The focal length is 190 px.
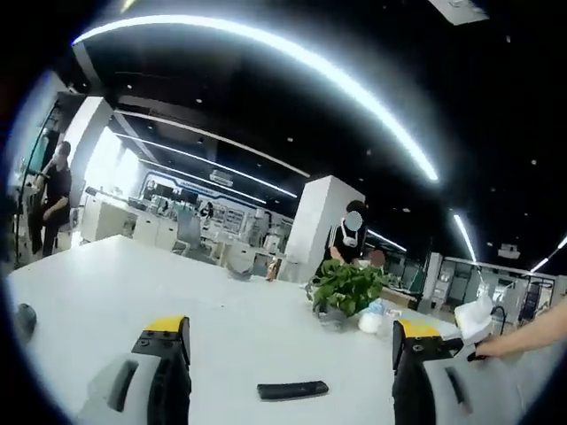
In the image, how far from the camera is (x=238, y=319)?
1.741ft

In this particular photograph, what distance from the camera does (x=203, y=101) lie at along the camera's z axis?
7.004 feet

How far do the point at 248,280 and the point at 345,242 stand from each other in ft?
3.036

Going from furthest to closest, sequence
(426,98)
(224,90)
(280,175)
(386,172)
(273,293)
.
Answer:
(280,175) → (386,172) → (224,90) → (426,98) → (273,293)

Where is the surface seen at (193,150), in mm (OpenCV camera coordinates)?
(-2544, -1986, 3959)

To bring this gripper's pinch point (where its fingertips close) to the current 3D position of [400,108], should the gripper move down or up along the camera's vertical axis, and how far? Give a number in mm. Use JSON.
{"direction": "up", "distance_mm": 1348}

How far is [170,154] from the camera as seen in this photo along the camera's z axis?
425.8 centimetres

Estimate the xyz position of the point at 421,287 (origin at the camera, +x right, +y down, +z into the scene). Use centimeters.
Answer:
(123.3, 56.3, 144.4)

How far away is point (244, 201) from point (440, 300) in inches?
267.01

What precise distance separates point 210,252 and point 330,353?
233.1 centimetres

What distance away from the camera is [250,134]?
285.8 centimetres

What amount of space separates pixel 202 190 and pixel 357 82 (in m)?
4.736

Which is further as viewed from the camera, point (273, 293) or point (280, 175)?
point (280, 175)

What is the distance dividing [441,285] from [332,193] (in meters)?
4.862

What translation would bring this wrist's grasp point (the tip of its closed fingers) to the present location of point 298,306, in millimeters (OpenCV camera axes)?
(23, 318, 711)

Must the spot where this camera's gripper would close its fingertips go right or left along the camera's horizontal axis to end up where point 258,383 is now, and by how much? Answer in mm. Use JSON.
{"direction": "left", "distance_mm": 67}

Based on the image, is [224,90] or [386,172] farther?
[386,172]

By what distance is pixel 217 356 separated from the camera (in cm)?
31.2

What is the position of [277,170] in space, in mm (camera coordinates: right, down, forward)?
(-360, -1314, 4038)

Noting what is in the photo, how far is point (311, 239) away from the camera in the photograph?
3.156 metres

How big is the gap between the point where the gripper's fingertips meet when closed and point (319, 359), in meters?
0.431

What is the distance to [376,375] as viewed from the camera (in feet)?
1.158

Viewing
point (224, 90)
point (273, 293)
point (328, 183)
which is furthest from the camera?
point (328, 183)

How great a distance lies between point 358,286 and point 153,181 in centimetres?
585.3

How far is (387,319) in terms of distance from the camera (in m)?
0.624

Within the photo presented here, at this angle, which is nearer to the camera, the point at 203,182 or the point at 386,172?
the point at 386,172

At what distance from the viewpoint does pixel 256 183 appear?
5.221m
